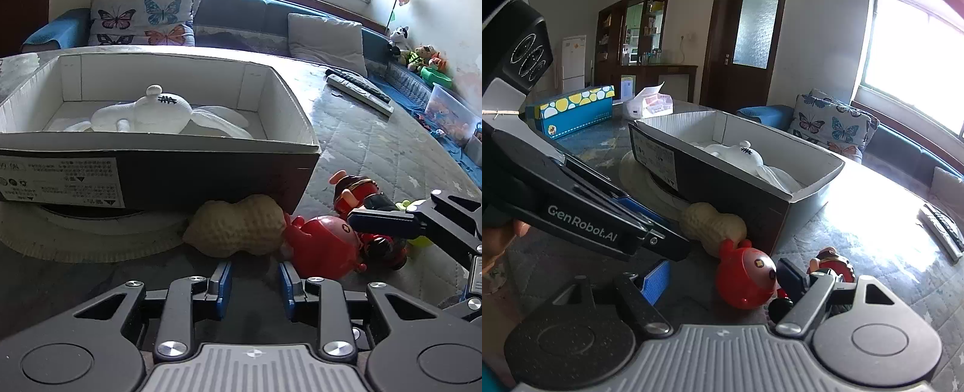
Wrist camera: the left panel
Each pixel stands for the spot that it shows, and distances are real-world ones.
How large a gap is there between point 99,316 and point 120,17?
1633 millimetres

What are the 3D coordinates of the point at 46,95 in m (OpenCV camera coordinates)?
(-0.229, -0.117, 0.260)

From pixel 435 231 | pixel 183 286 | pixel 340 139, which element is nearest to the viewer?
pixel 183 286

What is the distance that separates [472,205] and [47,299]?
29.7cm

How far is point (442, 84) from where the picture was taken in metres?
1.572

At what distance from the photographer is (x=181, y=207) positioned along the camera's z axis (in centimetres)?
22.0

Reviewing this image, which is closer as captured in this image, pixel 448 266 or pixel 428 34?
pixel 448 266

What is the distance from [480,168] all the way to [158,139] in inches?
75.37

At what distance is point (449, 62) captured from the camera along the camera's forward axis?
5.176 ft

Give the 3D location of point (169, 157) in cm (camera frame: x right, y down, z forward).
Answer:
(-4.6, -2.5, 17.7)

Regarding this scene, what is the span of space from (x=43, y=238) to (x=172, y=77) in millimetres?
239

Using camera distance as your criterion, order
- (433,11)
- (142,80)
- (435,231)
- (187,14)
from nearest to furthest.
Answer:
1. (435,231)
2. (142,80)
3. (187,14)
4. (433,11)

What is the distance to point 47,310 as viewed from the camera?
14.6 centimetres

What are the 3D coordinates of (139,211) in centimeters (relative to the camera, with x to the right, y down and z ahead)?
(-8.4, 1.3, 22.5)

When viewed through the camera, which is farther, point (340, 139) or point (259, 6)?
point (259, 6)

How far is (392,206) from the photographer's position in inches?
8.19

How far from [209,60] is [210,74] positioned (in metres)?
0.019

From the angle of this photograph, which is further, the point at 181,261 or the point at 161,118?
the point at 161,118

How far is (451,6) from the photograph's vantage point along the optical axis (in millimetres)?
1389

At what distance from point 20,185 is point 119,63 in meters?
0.198

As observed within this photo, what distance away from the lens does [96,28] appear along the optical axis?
47.70 inches

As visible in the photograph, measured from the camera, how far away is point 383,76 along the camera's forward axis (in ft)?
6.586

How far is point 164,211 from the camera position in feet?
0.749
